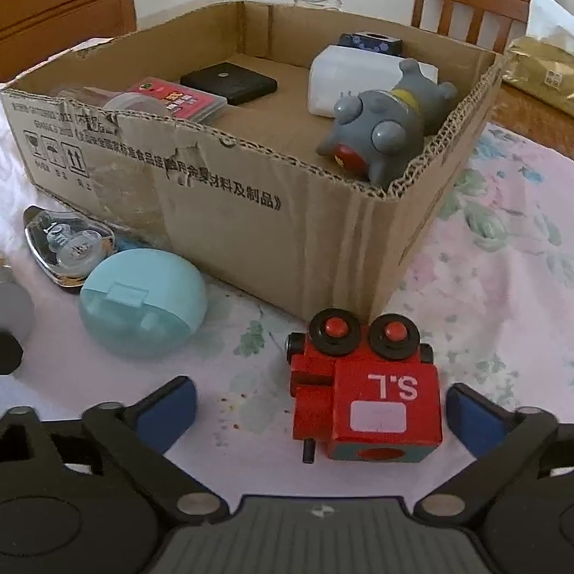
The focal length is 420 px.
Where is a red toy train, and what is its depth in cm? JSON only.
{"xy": [365, 389], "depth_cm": 12.9}
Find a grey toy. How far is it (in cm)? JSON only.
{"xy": [380, 128], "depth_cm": 18.8}
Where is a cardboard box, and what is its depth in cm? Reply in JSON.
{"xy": [238, 193], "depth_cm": 13.4}
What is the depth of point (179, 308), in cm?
15.4
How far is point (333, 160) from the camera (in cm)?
23.0
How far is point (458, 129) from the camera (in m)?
0.151
